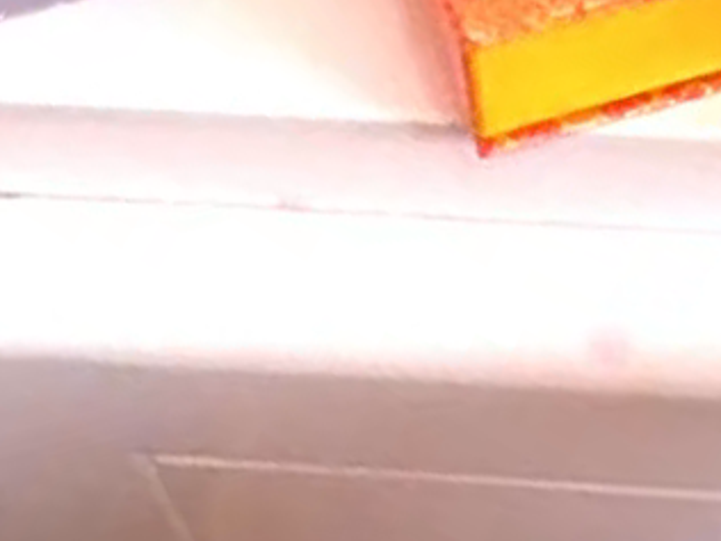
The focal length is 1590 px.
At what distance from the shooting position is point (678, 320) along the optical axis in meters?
0.299

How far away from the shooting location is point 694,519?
37.6 cm

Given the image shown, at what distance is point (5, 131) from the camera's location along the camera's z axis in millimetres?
322

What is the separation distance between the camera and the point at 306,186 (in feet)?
1.018

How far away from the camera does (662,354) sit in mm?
301

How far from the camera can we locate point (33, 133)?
1.053ft

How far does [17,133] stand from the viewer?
32.2cm
